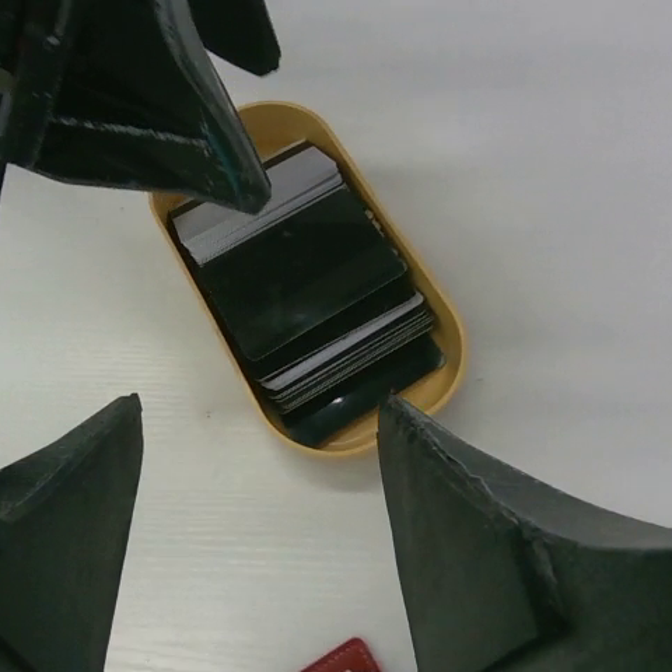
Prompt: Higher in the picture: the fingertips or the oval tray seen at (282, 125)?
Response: the oval tray seen at (282, 125)

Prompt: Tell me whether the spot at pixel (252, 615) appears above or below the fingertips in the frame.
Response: below

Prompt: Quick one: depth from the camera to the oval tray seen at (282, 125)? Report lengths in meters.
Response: around 0.331 meters

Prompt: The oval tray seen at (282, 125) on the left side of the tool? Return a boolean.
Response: false

